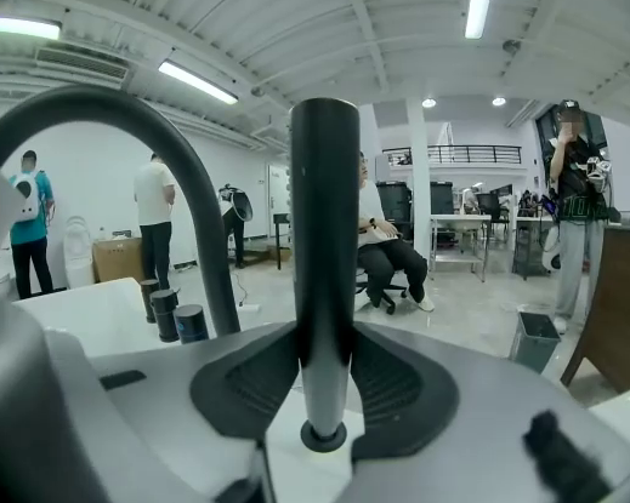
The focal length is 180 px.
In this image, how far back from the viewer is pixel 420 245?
229.0 centimetres

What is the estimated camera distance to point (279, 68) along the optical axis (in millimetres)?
1851

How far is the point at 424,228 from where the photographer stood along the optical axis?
2.208m

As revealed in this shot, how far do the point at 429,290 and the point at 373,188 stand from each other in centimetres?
129.8

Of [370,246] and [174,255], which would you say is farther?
[174,255]

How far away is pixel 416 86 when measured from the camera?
6.049 ft

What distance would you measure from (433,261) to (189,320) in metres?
2.490

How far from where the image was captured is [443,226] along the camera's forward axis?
2082 millimetres

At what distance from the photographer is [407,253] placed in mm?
1241

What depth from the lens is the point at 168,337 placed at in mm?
269

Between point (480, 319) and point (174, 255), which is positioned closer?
point (480, 319)

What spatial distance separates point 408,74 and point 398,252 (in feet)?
9.040

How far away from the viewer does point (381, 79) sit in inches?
70.95

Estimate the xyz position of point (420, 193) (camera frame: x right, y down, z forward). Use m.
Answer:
(1.408, -0.761, 2.141)

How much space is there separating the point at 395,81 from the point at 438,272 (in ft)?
9.691

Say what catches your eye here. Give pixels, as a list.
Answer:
- dark ring (323,435)

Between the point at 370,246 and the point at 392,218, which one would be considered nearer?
the point at 370,246

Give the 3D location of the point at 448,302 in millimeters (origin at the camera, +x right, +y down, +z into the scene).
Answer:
(1251, 510, 1478)
